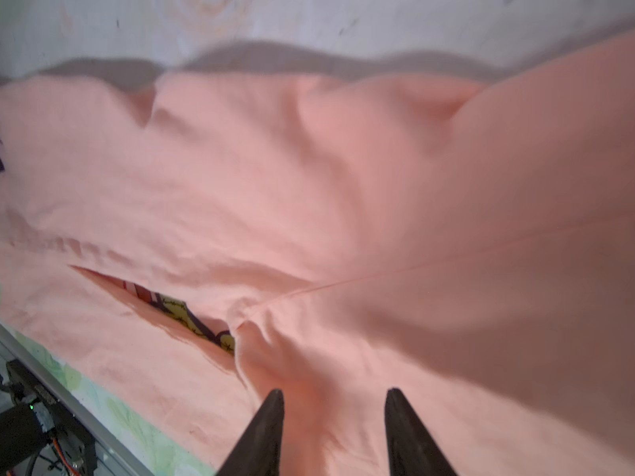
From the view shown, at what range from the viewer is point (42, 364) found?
1.181ft

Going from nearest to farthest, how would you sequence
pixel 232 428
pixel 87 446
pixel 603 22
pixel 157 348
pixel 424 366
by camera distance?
pixel 603 22, pixel 424 366, pixel 232 428, pixel 157 348, pixel 87 446

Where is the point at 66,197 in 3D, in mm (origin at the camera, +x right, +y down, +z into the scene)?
(-192, -28, 221)

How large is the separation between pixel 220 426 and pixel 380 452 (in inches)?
4.53

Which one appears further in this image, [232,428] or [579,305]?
[232,428]

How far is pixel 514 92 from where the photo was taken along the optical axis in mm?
78

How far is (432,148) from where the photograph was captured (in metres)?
0.087

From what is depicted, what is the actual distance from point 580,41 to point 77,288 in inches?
13.23

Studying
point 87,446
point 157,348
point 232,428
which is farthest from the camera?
point 87,446

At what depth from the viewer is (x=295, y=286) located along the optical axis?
0.121m

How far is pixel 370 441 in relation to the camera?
125mm

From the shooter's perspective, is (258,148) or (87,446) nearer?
(258,148)

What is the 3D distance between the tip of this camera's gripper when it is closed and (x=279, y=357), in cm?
4.6

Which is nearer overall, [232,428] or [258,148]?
[258,148]

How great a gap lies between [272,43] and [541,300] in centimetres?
13.9

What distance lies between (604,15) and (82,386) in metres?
0.465

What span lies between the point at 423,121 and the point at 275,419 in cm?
9.9

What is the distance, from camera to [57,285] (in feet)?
0.872

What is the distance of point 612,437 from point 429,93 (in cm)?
12.5

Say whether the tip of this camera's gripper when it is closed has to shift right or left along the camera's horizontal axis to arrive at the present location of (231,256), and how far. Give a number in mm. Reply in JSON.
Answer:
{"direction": "left", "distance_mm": 48}

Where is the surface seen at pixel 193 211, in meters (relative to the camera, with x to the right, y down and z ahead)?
(-0.064, -0.012, 0.145)

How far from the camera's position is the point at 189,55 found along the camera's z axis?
141 mm

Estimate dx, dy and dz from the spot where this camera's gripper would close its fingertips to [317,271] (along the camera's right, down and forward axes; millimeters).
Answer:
(-5, -41, 24)

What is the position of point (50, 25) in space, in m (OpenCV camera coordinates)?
(-0.174, -0.130, 0.195)

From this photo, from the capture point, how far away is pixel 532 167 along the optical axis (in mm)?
79

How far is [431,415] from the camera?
10.8cm

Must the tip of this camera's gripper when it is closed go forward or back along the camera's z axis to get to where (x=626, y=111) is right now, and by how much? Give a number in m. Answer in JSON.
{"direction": "back", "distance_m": 0.023}
